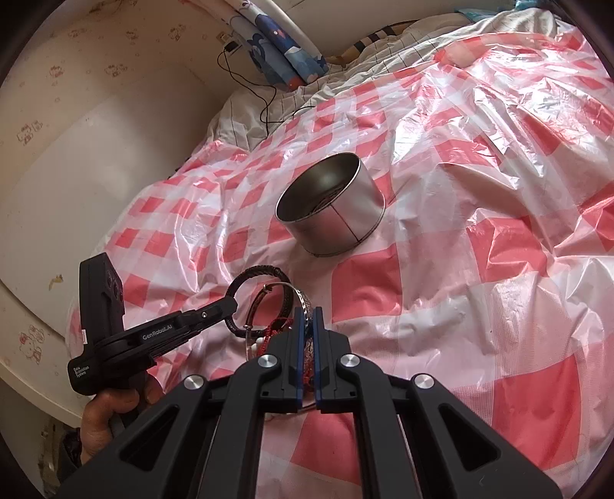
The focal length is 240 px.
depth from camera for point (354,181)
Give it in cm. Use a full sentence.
The distance between the camera and point (354,181) comes out to 18.1 cm.
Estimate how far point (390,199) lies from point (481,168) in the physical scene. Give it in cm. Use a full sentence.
The vector from point (481,168) to point (390,199) has a length of 9.1 cm.
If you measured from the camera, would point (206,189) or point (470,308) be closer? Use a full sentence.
Between point (206,189) and point (470,308), the one that comes first in depth is point (470,308).
